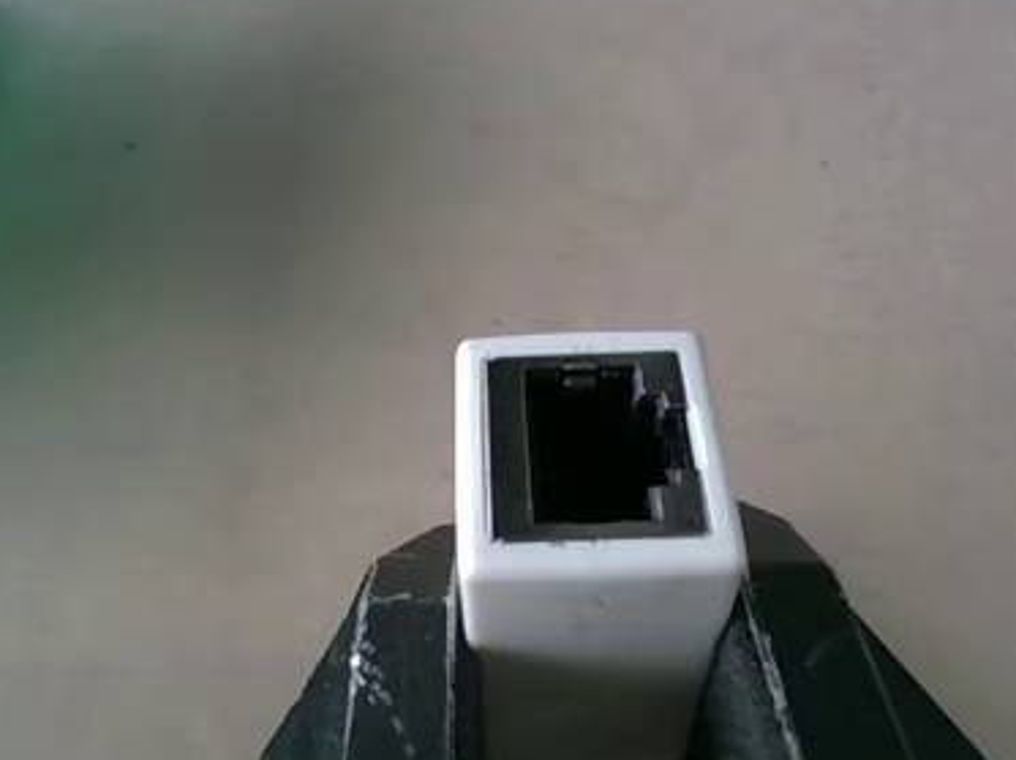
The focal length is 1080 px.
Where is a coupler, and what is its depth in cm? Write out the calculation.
Position in the image: (584, 548)
Edges: (458, 563), (744, 563)
Span in pixels = 744 - 458 = 286 px
Physical span ≈ 1.9 cm
Distance = focal length × physical span / span in pixels = 1080 × 1.9 / 286 = 7.2 cm
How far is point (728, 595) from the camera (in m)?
0.071
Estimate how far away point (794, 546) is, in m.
0.079
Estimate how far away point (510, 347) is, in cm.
8.2
